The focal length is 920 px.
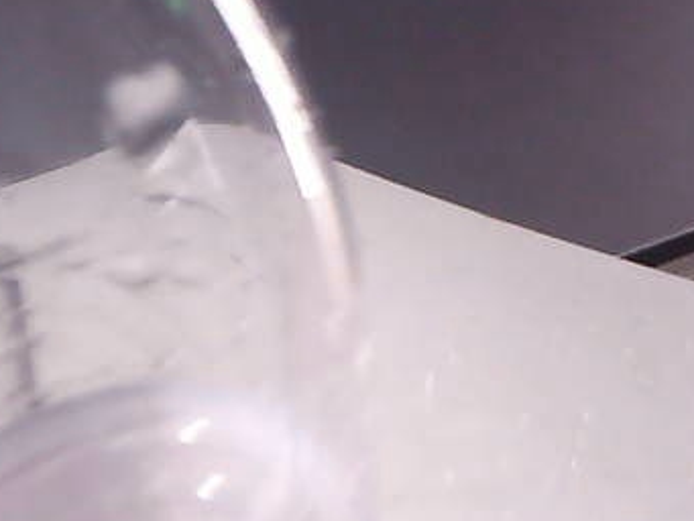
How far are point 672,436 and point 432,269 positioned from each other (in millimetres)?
150

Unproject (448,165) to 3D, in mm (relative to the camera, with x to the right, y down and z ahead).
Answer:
(182, -170, 1729)

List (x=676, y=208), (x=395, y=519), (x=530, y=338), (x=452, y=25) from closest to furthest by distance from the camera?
(x=395, y=519)
(x=530, y=338)
(x=452, y=25)
(x=676, y=208)

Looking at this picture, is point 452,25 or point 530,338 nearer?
point 530,338

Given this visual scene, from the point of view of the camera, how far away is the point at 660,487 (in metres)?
0.310

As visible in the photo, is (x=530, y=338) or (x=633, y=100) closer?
(x=530, y=338)

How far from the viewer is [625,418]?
0.344 metres

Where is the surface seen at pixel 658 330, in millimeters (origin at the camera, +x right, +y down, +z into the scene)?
(126, 29, 396)

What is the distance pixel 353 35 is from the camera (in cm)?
150.2

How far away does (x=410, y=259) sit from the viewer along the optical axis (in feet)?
1.518

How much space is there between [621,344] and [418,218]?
5.87 inches

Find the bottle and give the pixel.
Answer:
(90, 454)

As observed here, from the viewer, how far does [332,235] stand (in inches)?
19.16

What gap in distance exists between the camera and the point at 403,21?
154.7 centimetres

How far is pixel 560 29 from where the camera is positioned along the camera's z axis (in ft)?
5.762

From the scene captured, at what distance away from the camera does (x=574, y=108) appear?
186.2cm

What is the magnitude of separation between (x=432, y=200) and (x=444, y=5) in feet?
3.706

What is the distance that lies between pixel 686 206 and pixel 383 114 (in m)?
0.923
